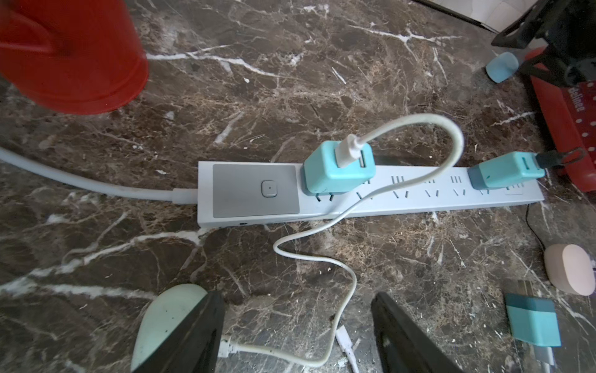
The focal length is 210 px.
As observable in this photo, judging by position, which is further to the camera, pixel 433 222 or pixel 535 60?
pixel 535 60

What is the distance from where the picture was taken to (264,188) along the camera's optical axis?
161 millimetres

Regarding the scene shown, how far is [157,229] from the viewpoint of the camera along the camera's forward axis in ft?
0.53

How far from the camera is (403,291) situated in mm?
213

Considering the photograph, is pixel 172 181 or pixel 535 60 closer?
pixel 172 181

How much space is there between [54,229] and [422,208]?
0.30 meters

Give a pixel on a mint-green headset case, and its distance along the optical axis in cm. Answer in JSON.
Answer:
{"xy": [168, 319], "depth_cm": 12.6}

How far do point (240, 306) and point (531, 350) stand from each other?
346 mm

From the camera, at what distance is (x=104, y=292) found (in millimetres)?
141

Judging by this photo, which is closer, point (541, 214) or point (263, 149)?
point (263, 149)

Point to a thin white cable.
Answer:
(419, 117)

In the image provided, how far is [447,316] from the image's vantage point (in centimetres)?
22.2

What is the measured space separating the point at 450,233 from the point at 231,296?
25.7 centimetres

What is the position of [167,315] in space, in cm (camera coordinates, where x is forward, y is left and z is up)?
(12.7, 7.8, -7.4)

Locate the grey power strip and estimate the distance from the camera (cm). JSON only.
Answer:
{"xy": [403, 200], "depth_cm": 20.4}

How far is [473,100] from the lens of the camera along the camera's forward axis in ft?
1.15

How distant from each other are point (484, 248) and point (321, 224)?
0.23 meters

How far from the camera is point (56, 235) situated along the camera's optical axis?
141 millimetres

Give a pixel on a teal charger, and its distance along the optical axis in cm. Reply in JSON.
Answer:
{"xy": [335, 171], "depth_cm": 13.4}

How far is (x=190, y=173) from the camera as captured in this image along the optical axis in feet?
0.58

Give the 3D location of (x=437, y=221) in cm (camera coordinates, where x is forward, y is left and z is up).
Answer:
(25.3, -17.3, -4.0)
